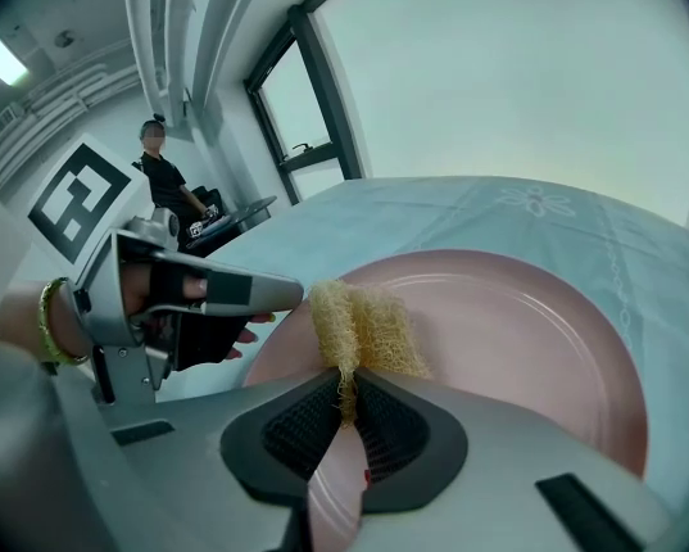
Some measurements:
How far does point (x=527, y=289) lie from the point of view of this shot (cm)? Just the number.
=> 11.6
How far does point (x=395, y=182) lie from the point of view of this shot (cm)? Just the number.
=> 53.8
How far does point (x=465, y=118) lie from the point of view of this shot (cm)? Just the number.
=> 53.4
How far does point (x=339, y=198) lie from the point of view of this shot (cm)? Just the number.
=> 57.2
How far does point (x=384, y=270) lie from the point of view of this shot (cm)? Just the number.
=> 18.5
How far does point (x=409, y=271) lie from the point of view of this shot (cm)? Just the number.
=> 17.9
